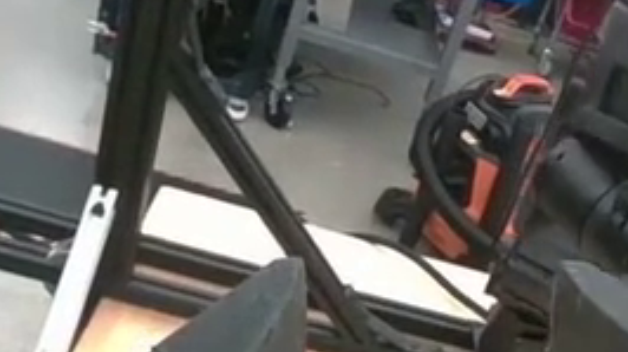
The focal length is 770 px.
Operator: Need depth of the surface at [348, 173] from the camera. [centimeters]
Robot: 263.6 centimeters
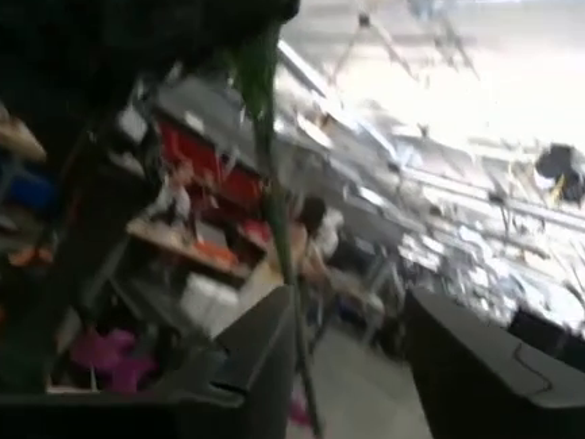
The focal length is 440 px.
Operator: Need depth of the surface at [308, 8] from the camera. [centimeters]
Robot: 403.5 centimeters
